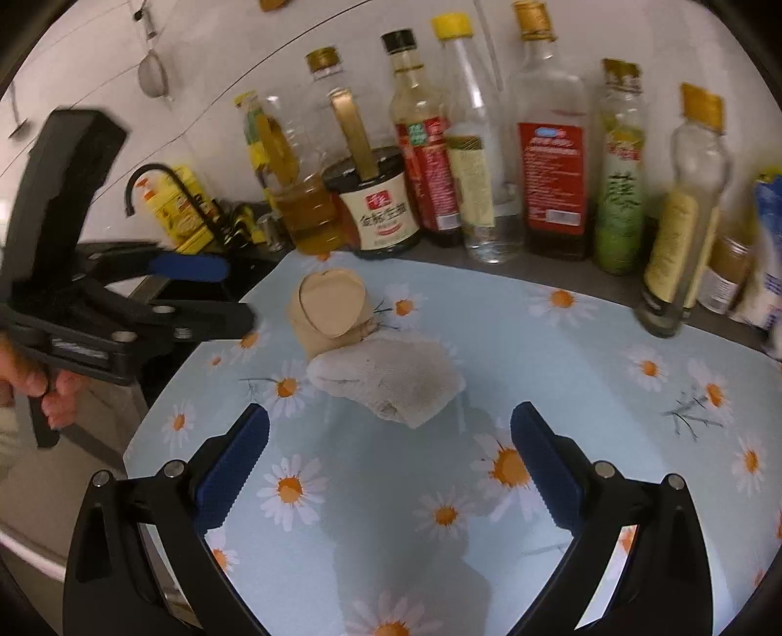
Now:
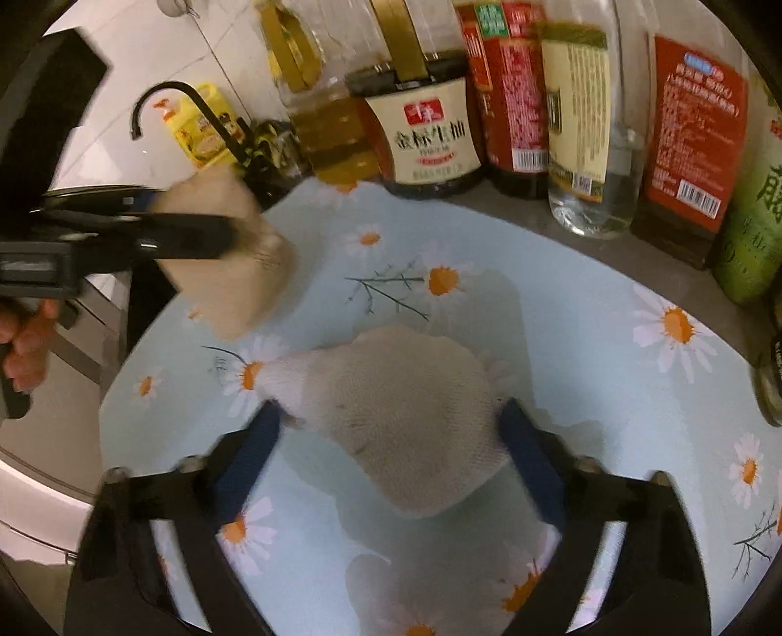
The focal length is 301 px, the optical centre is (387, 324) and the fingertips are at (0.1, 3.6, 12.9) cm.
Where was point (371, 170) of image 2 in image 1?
[340, 242]
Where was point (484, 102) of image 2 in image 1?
[416, 188]
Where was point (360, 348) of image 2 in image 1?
[368, 343]
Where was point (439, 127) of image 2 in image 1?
[389, 208]
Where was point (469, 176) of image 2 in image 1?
[412, 238]
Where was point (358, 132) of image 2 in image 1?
[329, 215]
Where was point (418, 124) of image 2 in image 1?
[375, 209]
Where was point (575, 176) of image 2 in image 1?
[476, 227]
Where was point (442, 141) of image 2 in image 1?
[391, 218]
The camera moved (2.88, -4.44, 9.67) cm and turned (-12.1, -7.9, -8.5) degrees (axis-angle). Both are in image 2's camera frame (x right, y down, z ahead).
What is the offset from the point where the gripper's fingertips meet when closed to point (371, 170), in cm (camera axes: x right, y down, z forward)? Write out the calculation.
Same point in image 1: (340, 242)
Lens distortion: small
Without the rotation = (340, 242) rotated by (12.1, 7.9, 8.5) degrees = (398, 166)
Parallax in x = 398 − 371 = 27 px
Pixels from centre = 398 − 387 = 11 px
Depth = (focal length × move right − pixels from centre × move ahead) / parallax = (301 × 2.88 − 11 × 9.67) / 27 = (866.88 − 106.37) / 27 = 760.51 / 27 = 28.2 cm
Right of the camera ≈ -1.7 cm
Down from the camera ≈ -15.9 cm
From the fingertips = (right, down, depth) − fingertips = (-1.7, -15.9, 28.2) − (0.1, 3.6, 12.9) = (-1.8, -19.5, 15.3) cm
Would the fingertips close on that exact spot? no
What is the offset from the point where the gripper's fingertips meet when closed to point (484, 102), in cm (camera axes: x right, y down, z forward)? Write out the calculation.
Same point in image 1: (416, 188)
Lens distortion: too large to triangulate
Estimated depth ≈ 15.4 cm
Right of the camera ≈ 6.5 cm
Down from the camera ≈ -14.9 cm
From the fingertips = (right, down, depth) − fingertips = (6.5, -14.9, 15.4) − (0.1, 3.6, 12.9) = (6.4, -18.5, 2.5) cm
Would the fingertips close on that exact spot? no
